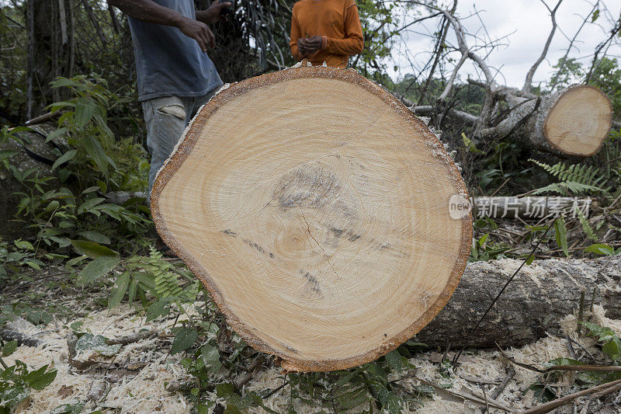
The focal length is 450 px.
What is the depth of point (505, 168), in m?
2.602
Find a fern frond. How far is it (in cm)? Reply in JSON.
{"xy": [571, 179], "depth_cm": 217.7}
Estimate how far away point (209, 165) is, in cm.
98.4
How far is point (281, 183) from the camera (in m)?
0.978
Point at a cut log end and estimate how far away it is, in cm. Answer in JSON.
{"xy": [317, 216], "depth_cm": 97.3}
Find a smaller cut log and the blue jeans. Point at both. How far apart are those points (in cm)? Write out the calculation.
Smaller cut log: at (558, 122), depth ~ 229.2 cm
Blue jeans: at (168, 125), depth ~ 160.6 cm
Difference in the image plane ~ 176.8 cm
Depth difference = 229.2 - 160.6 = 68.6 cm
Distance = sqrt(difference in the image plane**2 + depth difference**2) = sqrt(176.8**2 + 68.6**2) = 189.6 cm
